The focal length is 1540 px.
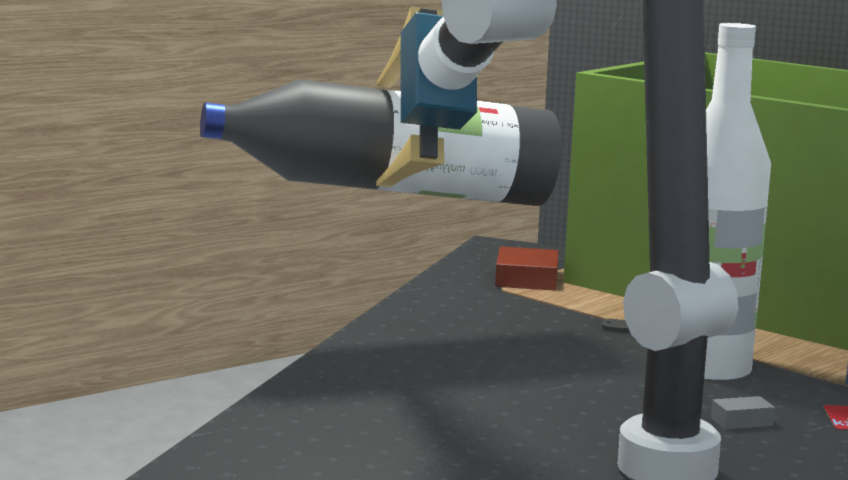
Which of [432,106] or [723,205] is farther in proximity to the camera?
[723,205]

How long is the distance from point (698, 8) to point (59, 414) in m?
2.964

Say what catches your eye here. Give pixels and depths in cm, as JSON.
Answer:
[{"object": "box", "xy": [527, 268], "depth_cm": 157.3}, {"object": "key", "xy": [615, 325], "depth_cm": 145.6}]

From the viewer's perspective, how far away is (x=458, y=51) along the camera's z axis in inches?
44.43

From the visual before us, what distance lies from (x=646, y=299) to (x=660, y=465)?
119mm

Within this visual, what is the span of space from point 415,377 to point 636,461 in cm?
26.6

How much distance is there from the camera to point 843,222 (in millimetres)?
1400

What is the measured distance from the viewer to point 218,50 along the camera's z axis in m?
3.891

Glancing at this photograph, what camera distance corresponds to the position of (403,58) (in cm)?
121.5

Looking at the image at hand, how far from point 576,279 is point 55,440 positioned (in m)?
2.279

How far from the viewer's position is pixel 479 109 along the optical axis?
53.29 inches

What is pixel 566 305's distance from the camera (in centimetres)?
152.7

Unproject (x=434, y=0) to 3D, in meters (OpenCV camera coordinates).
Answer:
(0.029, -0.662, 4.260)

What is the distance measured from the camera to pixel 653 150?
42.08 inches

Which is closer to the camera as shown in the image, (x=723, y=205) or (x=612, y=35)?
(x=723, y=205)

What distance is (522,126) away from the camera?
1.356m

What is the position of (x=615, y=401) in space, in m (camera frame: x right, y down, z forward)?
(0.158, 0.133, 1.270)

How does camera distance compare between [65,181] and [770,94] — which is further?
[65,181]
